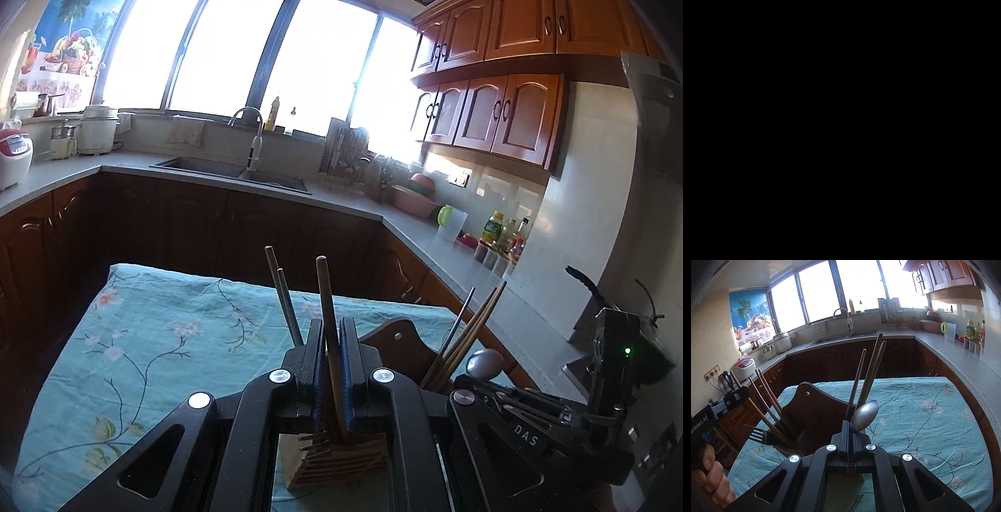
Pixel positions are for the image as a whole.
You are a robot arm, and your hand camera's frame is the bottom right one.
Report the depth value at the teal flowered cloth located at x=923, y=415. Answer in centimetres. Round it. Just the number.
27
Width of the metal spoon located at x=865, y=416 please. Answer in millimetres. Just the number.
17
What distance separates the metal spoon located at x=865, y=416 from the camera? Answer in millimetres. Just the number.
100
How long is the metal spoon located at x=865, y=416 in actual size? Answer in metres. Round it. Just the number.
0.03
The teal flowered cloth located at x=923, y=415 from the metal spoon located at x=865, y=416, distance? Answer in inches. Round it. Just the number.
10
